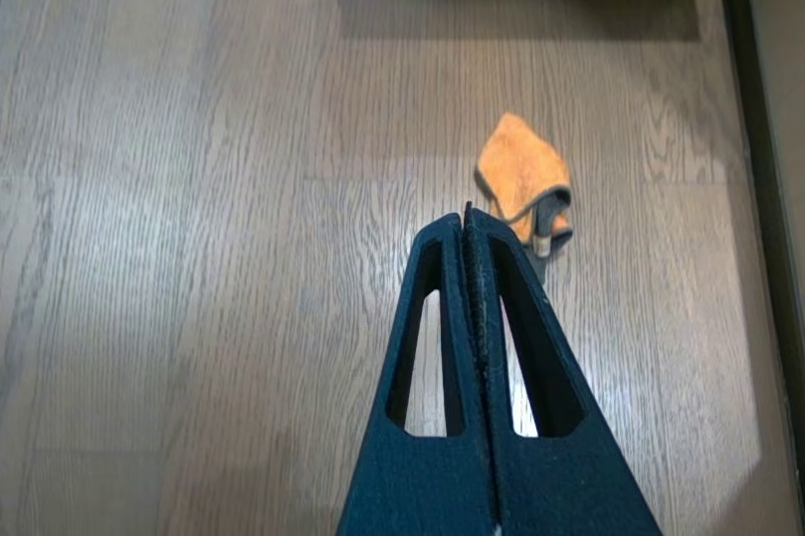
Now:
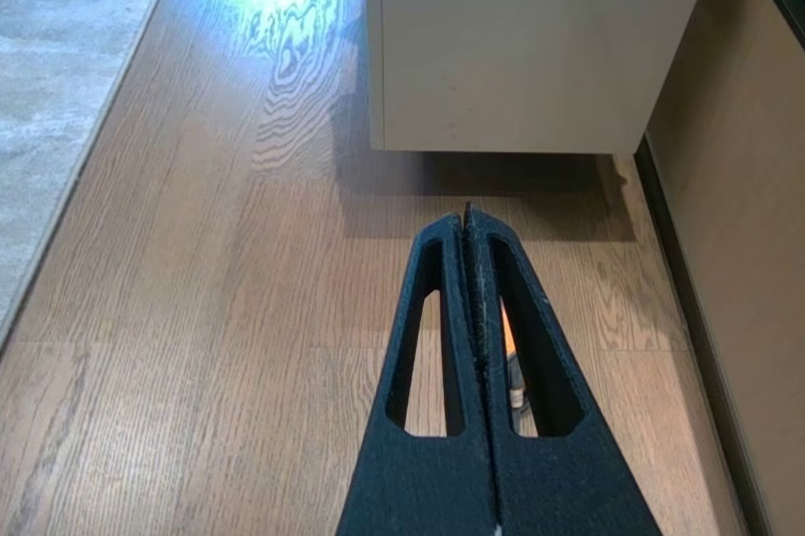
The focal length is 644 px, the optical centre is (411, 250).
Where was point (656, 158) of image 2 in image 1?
out of view
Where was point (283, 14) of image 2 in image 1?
out of view
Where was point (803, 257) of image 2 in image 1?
out of view
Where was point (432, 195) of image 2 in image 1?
out of view
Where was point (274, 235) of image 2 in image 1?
[254, 36]
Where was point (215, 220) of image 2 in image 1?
[181, 16]
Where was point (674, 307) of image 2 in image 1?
[736, 129]
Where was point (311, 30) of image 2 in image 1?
out of view
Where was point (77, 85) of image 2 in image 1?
out of view
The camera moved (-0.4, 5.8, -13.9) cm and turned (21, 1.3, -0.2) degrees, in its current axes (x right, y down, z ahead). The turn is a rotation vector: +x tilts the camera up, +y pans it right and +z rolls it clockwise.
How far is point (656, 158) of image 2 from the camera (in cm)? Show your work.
In image 1: out of view, so can't triangulate
Depth ≈ 97.3 cm
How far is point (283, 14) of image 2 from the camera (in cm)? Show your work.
In image 1: out of view, so can't triangulate
Depth ≈ 131.2 cm
